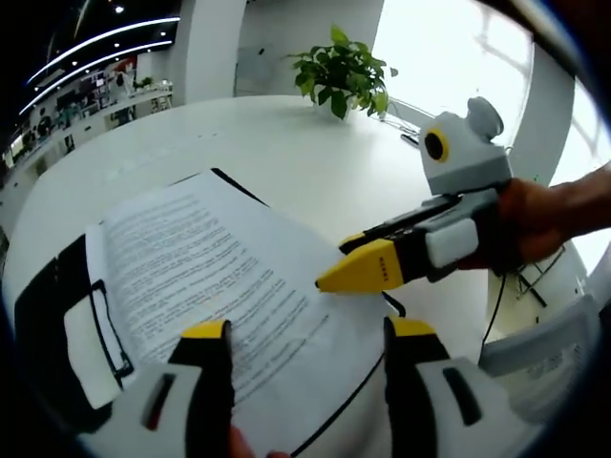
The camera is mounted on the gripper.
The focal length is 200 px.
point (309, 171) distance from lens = 32.0cm.
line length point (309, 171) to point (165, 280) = 26.2cm.
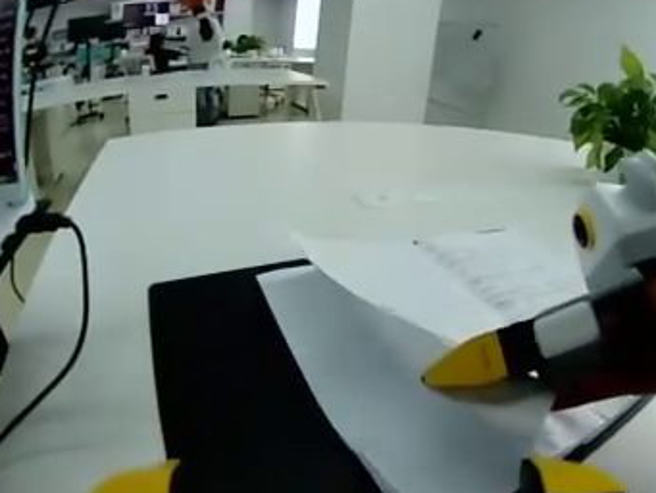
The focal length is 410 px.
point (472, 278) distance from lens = 41.4cm.
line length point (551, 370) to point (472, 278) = 23.3cm.
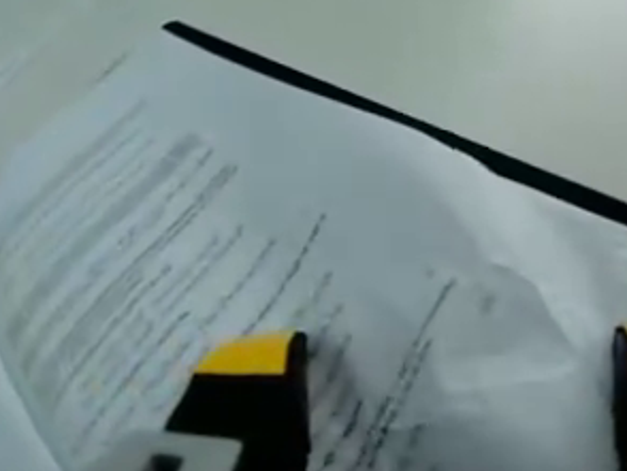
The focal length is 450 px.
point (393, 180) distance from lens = 15.3cm.
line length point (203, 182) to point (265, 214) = 3.5cm.
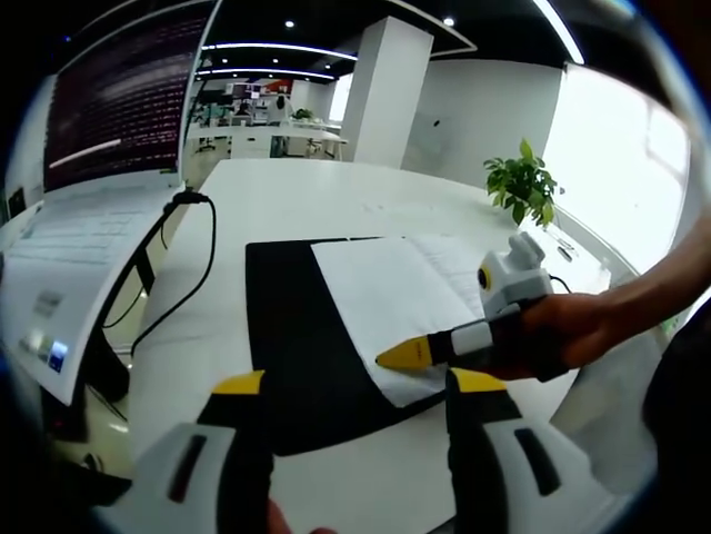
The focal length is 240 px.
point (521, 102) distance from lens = 174.4cm.
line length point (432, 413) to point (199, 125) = 612.9cm.
